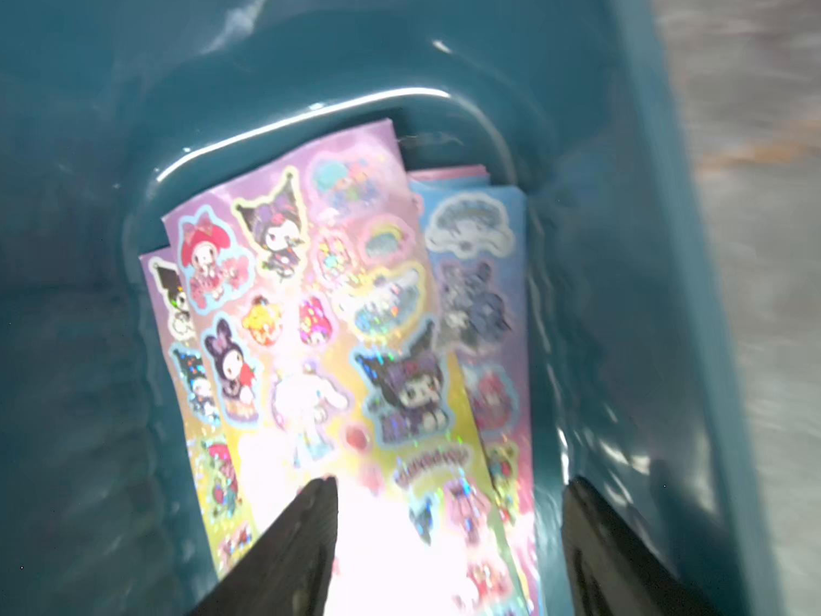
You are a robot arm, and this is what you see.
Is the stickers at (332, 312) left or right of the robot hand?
Left
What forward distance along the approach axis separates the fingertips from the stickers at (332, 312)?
3.8 centimetres
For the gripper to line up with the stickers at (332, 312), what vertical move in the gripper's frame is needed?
2.9 centimetres up
